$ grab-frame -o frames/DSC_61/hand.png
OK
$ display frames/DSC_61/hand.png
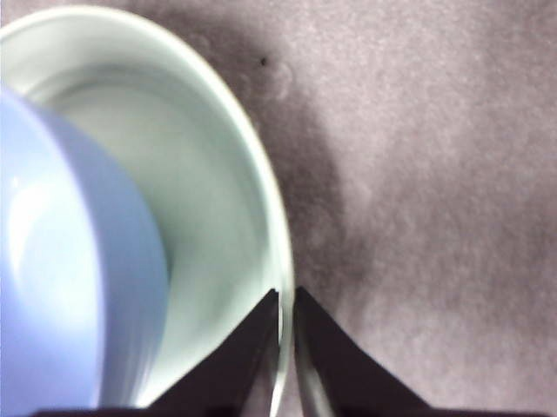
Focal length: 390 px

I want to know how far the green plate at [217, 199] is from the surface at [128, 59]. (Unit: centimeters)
About 6.7 centimeters.

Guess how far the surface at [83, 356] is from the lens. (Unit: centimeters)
About 16.4 centimeters.

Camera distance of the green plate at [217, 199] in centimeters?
About 15.4 centimeters.

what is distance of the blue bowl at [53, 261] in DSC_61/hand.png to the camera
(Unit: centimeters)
About 17.3 centimeters.

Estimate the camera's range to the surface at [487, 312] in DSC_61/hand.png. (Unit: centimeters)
About 12.2 centimeters.

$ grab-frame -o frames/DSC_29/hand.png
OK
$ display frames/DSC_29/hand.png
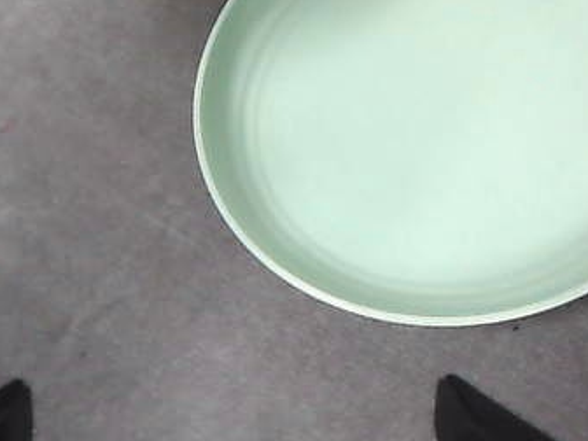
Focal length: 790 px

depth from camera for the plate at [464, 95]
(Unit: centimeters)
About 33.2 centimeters.

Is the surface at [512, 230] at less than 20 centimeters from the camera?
No.

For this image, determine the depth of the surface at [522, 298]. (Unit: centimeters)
About 28.4 centimeters.

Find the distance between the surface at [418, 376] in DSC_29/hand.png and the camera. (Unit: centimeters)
About 29.8 centimeters.

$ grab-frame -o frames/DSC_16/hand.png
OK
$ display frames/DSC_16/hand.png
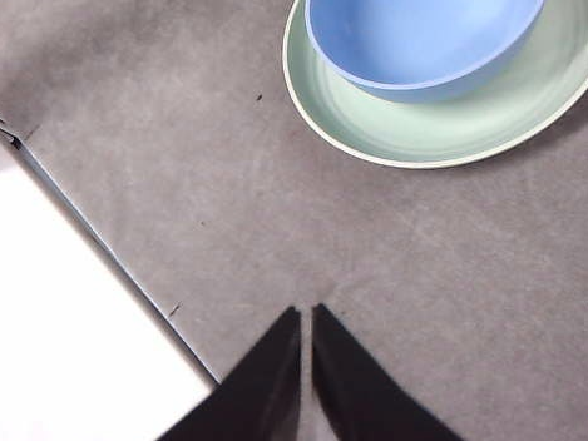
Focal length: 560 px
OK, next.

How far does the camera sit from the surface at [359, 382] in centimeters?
About 8.9 centimeters.

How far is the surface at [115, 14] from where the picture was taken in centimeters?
About 48.8 centimeters.

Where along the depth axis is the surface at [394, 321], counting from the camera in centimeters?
About 31.5 centimeters.

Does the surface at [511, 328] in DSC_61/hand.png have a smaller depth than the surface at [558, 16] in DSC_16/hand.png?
Yes.

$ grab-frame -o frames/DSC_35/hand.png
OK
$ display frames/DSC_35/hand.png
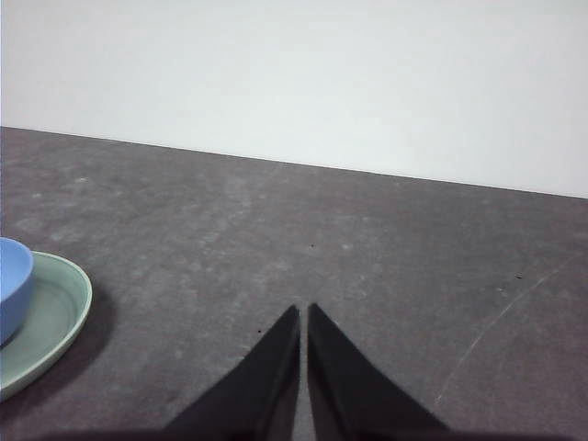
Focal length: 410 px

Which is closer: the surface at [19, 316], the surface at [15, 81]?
The surface at [19, 316].

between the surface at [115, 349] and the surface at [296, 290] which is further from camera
The surface at [296, 290].

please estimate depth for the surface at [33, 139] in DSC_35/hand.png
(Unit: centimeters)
About 79.3 centimeters.

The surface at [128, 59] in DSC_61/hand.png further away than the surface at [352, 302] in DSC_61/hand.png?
Yes.

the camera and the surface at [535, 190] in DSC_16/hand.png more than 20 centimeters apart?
Yes.

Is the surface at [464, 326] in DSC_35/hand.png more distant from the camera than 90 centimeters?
No.

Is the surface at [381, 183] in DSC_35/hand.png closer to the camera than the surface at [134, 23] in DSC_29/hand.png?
No.

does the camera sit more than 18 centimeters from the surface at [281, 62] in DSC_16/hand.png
Yes.

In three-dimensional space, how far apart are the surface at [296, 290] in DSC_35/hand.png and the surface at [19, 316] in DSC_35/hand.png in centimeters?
About 22.7 centimeters.

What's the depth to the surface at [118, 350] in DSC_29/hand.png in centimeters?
About 32.6 centimeters.

